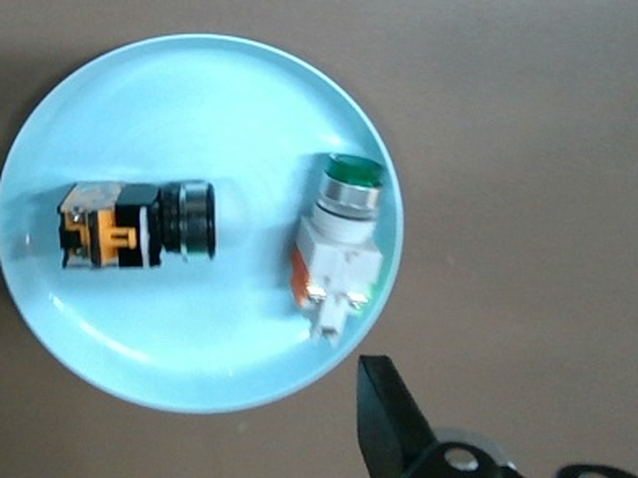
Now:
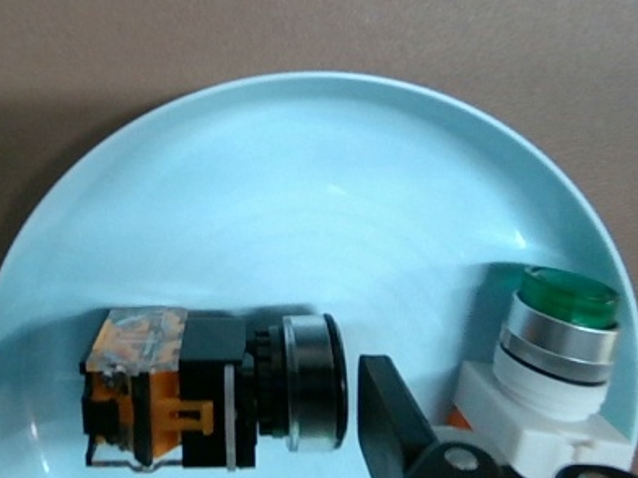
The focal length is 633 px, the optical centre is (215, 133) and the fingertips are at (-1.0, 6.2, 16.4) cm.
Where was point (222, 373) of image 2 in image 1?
[139, 211]
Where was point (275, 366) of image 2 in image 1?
[173, 211]
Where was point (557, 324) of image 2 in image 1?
[343, 186]
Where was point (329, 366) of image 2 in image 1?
[204, 210]
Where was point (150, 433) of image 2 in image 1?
[99, 248]
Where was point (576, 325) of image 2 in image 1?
[355, 186]
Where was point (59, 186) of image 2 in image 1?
[40, 106]
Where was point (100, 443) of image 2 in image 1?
[71, 254]
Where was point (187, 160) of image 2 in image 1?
[123, 88]
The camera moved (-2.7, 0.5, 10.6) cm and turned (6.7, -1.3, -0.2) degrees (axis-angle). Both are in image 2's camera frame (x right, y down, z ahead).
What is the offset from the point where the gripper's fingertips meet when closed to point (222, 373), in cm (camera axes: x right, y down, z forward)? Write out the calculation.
Match in image 1: (139, 211)
Lens distortion: small
Without the rotation = (139, 211) rotated by (-6.7, 1.3, 0.2) degrees = (152, 287)
Parallax in y = 287 − 373 = -86 px
Pixels from centre = 287 − 133 = 154 px
Depth = (focal length × move down − pixels from centre × move ahead) ÷ parallax = (633 × 0.5 − 154 × 10.6) ÷ (-86) = (316.5 − 1632.4) ÷ (-86) = -1315.9 ÷ (-86) = 15.3 cm
Right of the camera = (x − centre x) × depth ÷ focal length = (222 − 215) × 15.3 ÷ 633 = 0.2 cm
Down from the camera = (y − centre y) × depth ÷ focal length = (373 − 133) × 15.3 ÷ 633 = 5.8 cm
From the fingertips = (right, down, depth) − fingertips = (0.2, 5.8, 15.3) − (-1.0, 6.2, 16.4) = (1.2, -0.4, -1.1) cm
Is that point where the fingertips would close? yes
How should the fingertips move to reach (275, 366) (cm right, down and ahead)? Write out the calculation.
Match in image 1: (173, 211)
Lens distortion: small
Without the rotation = (173, 211) rotated by (-6.7, 1.3, 0.2) degrees = (186, 287)
Parallax in x = 186 − 275 = -89 px
Pixels from centre = 186 − 215 = -29 px
Depth = (focal length × move right − pixels from centre × move ahead) ÷ parallax = (633 × (-2.7) − (-29) × 10.6) ÷ (-89) = (-1709.1 − (-307.4)) ÷ (-89) = -1401.7 ÷ (-89) = 15.7 cm
Right of the camera = (x − centre x) × depth ÷ focal length = (275 − 215) × 15.7 ÷ 633 = 1.5 cm
Down from the camera = (y − centre y) × depth ÷ focal length = (366 − 133) × 15.7 ÷ 633 = 5.8 cm
From the fingertips = (right, down, depth) − fingertips = (1.5, 5.8, 15.7) − (-1.0, 6.2, 16.4) = (2.5, -0.4, -0.7) cm
Is that point where the fingertips would close? maybe
